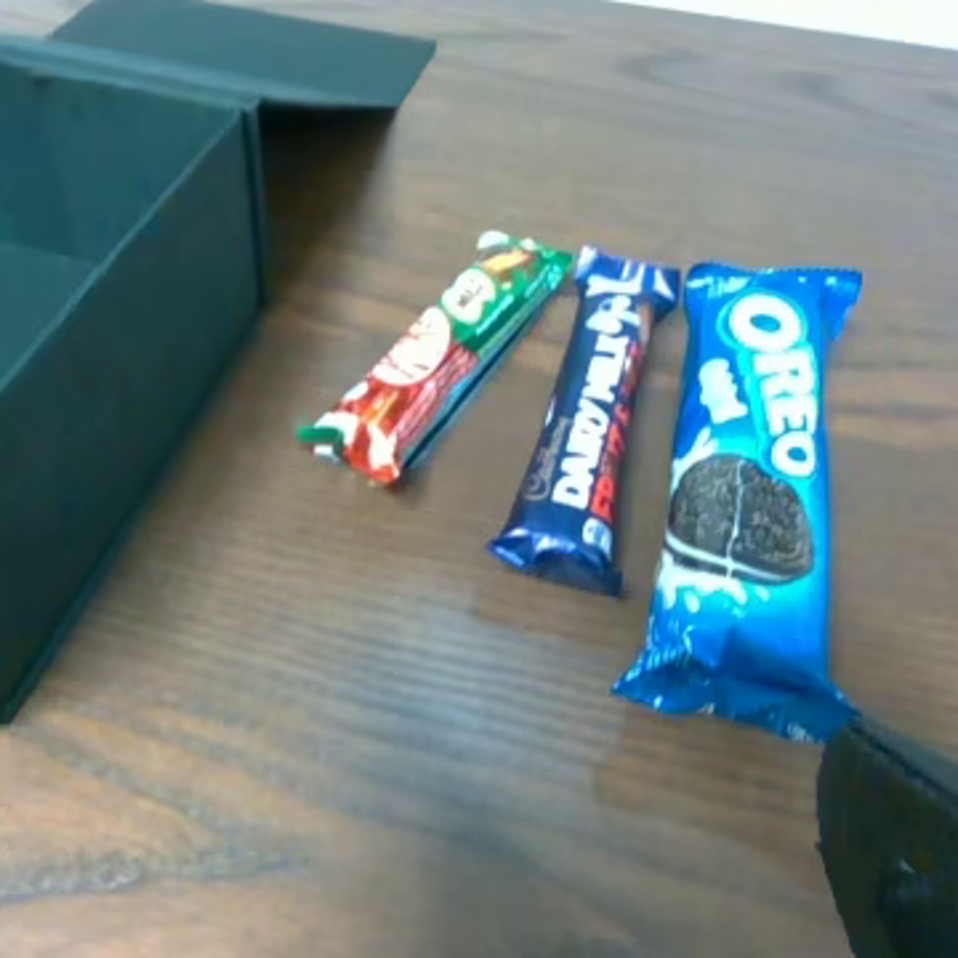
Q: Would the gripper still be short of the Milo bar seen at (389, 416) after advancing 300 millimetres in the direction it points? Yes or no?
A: No
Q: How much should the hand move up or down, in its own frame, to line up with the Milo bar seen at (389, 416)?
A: 22 millimetres down
